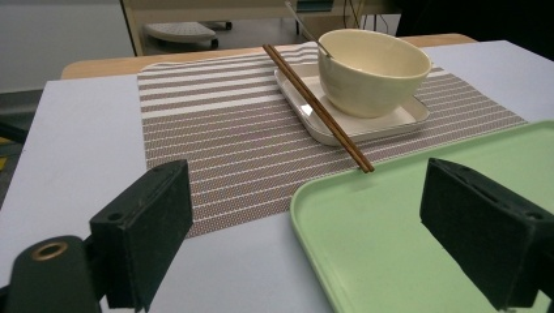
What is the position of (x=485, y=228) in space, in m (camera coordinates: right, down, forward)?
(0.052, 0.018, 0.070)

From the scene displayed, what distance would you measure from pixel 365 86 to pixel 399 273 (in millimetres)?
165

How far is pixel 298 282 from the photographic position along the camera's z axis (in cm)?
18.2

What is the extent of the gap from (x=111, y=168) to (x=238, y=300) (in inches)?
6.00

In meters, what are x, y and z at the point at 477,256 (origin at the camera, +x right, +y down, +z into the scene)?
(0.052, 0.026, 0.073)

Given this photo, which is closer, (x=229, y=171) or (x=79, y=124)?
(x=229, y=171)

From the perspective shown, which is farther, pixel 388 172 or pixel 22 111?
pixel 22 111

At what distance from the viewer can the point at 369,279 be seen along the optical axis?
0.607 ft

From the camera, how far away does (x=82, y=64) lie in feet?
1.305

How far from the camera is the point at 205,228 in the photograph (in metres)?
0.202

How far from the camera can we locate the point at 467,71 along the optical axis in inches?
17.68

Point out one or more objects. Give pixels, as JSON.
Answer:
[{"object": "bowl", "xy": [371, 72]}]

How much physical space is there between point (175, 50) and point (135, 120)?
1.571 metres

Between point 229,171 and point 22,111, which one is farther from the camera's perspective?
point 22,111

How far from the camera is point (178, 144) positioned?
264mm

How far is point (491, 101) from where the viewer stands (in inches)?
15.13

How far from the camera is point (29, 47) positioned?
3.458ft

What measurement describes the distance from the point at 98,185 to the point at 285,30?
2.048 metres
